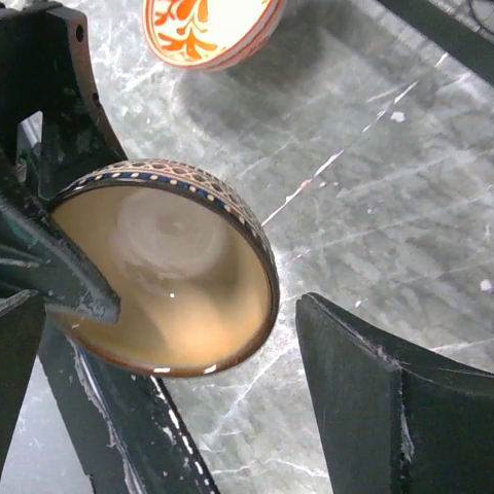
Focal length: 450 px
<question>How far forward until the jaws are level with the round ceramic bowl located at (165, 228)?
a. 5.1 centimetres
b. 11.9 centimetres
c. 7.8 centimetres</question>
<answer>a.</answer>
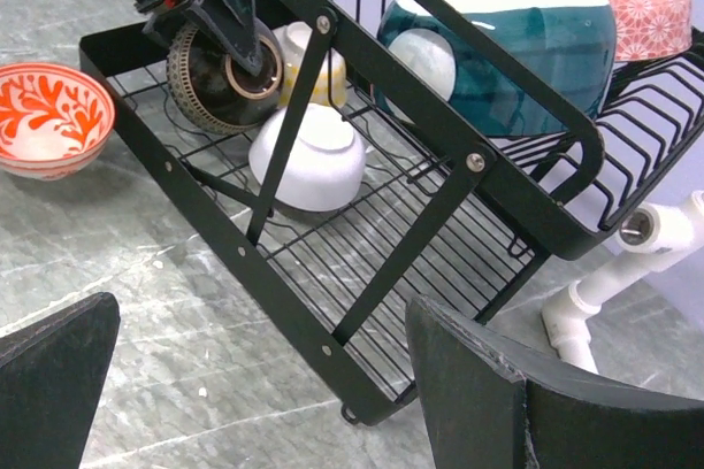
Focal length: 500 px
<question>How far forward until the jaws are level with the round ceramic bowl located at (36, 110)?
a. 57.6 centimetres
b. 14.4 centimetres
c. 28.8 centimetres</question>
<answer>c.</answer>
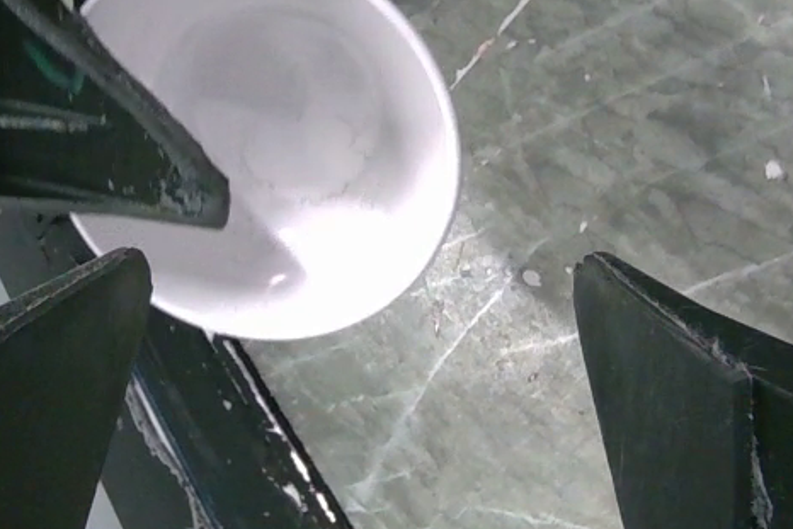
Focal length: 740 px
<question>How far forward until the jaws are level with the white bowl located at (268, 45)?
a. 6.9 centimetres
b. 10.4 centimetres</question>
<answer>a.</answer>
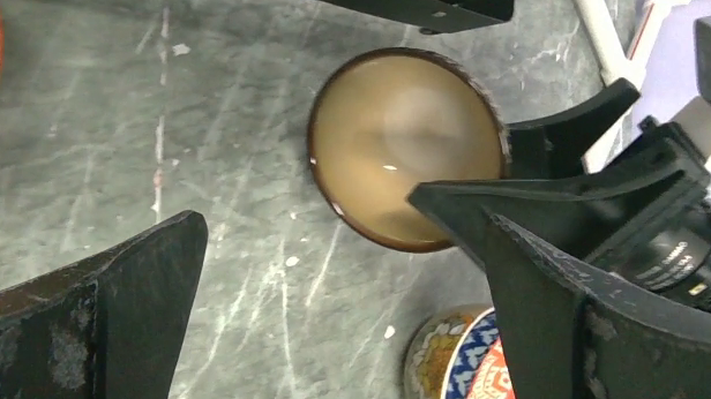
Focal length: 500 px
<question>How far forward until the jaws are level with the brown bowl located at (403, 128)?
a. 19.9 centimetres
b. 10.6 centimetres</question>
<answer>b.</answer>
